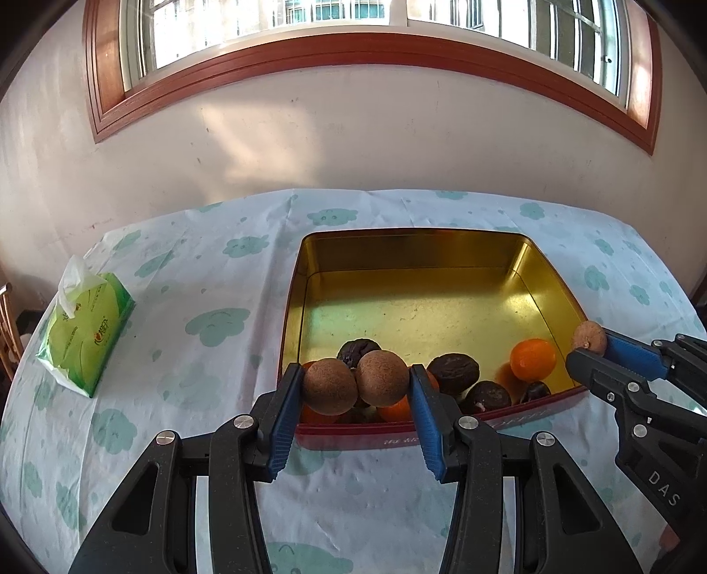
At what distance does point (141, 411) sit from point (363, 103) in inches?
21.89

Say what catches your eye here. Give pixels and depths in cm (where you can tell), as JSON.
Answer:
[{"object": "gold-lined tin", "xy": [419, 286], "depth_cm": 26.2}, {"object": "green tissue pack", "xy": [87, 335]}]

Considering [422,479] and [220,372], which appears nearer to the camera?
[422,479]

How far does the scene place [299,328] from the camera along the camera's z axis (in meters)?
0.220

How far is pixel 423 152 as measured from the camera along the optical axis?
0.473 metres

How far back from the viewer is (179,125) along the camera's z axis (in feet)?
1.321

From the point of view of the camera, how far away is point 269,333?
0.226 meters

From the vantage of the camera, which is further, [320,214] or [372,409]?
[320,214]

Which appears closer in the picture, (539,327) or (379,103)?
(539,327)

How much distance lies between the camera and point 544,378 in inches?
6.68

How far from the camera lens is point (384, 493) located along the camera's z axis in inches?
5.41

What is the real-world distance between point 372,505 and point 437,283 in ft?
0.683

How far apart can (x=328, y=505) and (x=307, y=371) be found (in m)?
0.099

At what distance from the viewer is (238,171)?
500mm

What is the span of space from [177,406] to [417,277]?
0.835 feet

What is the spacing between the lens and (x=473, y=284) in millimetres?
263

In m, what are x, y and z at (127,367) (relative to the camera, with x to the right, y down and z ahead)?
(-0.227, 0.068, 0.194)

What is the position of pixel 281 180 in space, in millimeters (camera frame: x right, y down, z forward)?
(-156, -250, 522)
